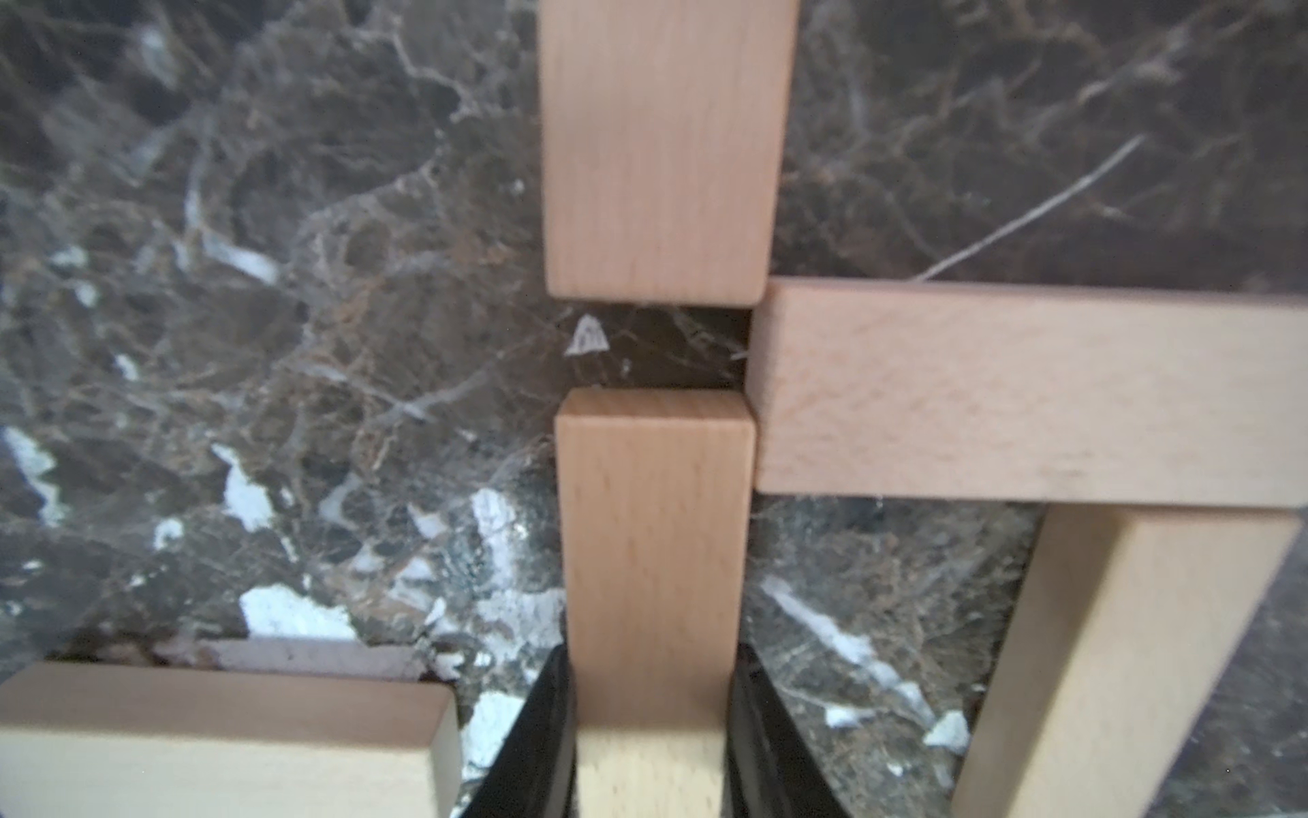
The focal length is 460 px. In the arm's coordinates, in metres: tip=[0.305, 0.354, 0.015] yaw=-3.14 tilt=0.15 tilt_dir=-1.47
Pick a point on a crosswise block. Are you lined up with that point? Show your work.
Crosswise block: at (1024, 396)
Going straight down, the gripper lands at: (652, 671)
Offset right in the image ≈ 0.054 m
Offset up in the image ≈ 0.059 m
Image right, in the arm's axes = (cos(yaw), sin(yaw)) = (cos(-3.14), sin(-3.14)) = (-1.000, -0.002)
Image up, in the arm's axes = (-sin(yaw), cos(yaw)) = (0.002, -1.000)
Move = offset right * image right + offset up * image up = 0.054 * (-1.000, -0.002) + 0.059 * (0.002, -1.000) = (-0.054, -0.059) m
Goal = tip + move = (0.305, 0.354) + (-0.054, -0.059) = (0.251, 0.295) m
Distance to move = sqrt((-0.054)^2 + (-0.059)^2) = 0.080 m
Lined up (within 0.02 m)? 0.080 >= 0.02, so no
